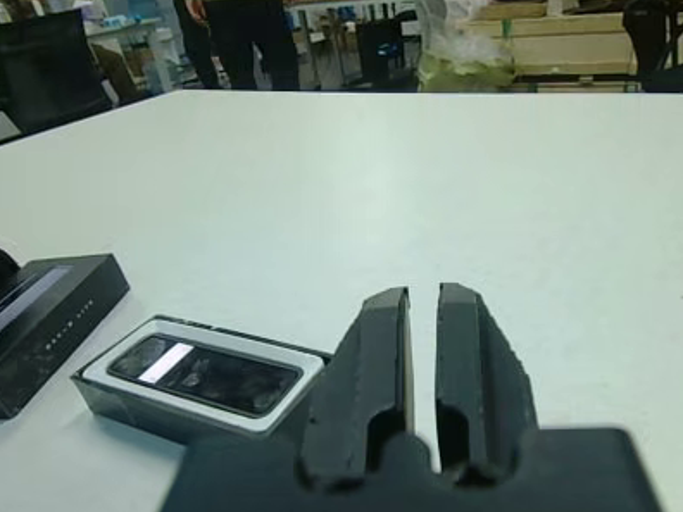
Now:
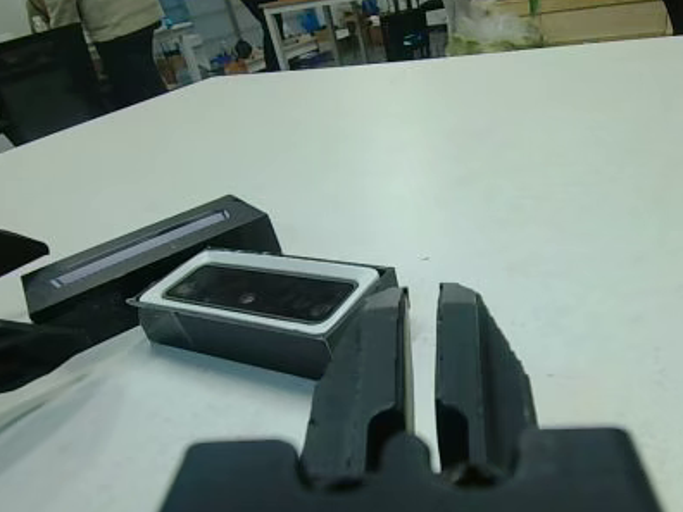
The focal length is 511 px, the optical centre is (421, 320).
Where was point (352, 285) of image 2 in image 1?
[297, 373]
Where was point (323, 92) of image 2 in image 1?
[289, 120]
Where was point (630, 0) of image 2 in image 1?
[598, 30]
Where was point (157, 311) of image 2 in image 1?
[100, 387]
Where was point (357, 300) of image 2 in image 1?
[304, 390]
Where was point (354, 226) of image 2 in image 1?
[308, 287]
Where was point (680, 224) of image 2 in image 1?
[613, 312]
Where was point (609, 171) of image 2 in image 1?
[555, 244]
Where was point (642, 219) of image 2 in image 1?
[579, 303]
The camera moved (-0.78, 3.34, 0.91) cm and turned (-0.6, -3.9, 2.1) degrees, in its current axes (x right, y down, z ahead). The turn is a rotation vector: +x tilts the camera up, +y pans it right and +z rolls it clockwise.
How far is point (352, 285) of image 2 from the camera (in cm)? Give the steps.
Match in image 1: (297, 373)
Lens distortion: small
Without the rotation = (297, 373) rotated by (0.6, 3.9, -2.1) degrees = (335, 371)
Parallax in y = 371 − 285 = 86 px
Pixels from centre = 371 − 320 = 51 px
Depth = (focal length × move down − pixels from centre × move ahead) ÷ parallax = (511 × 3.34 − 51 × 0.91) ÷ 86 = (1706.74 − 46.41) ÷ 86 = 1660.33 ÷ 86 = 19.3 cm
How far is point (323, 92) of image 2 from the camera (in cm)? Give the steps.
Match in image 1: (289, 120)
Lens distortion: small
Without the rotation = (289, 120) rotated by (0.6, 3.9, -2.1) degrees = (318, 121)
Parallax in y = 121 − 92 = 29 px
Pixels from centre = 121 − 320 = -199 px
Depth = (focal length × move down − pixels from centre × move ahead) ÷ parallax = (511 × 3.34 − (-199) × 0.91) ÷ 29 = (1706.74 − (-181.09)) ÷ 29 = 1887.83 ÷ 29 = 65.1 cm
